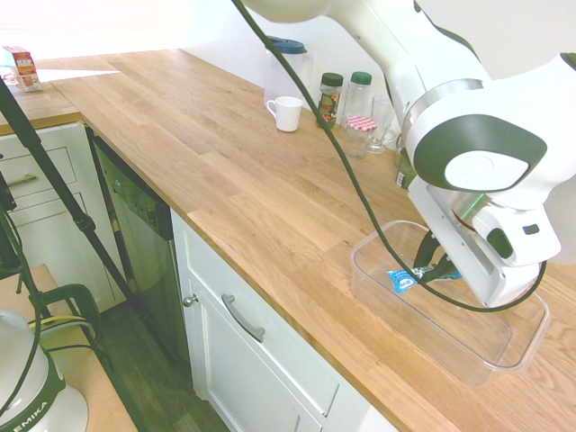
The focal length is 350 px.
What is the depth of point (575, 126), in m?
0.289
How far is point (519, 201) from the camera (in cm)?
35.5
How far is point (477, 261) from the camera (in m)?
0.422
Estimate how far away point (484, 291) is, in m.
0.417
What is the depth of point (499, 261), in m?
0.382
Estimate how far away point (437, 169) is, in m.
0.313
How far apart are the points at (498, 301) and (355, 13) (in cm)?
34.2
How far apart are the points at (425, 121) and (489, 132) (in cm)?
5.2
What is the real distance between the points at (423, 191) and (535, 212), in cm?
14.4
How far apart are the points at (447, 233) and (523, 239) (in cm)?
10.5
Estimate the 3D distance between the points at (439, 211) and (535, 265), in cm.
13.2
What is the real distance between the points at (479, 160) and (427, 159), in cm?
4.1
